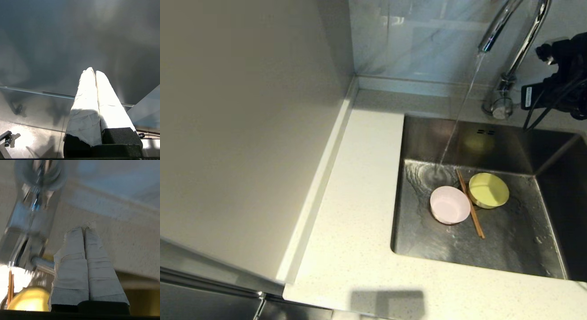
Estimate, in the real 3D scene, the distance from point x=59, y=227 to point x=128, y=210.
123 millimetres
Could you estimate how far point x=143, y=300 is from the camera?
308 millimetres
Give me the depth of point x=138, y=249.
275 millimetres
